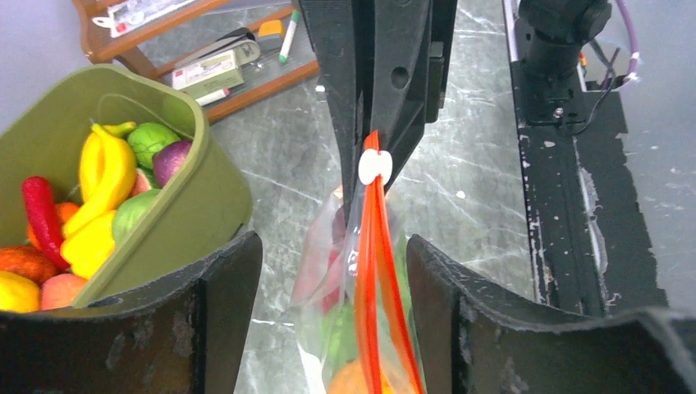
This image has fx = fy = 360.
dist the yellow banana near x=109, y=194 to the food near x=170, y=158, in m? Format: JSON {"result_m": 0.093}
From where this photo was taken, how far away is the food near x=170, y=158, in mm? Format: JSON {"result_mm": 449}
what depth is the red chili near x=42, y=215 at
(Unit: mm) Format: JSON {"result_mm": 429}
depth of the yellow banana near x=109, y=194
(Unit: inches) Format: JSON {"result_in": 17.8}
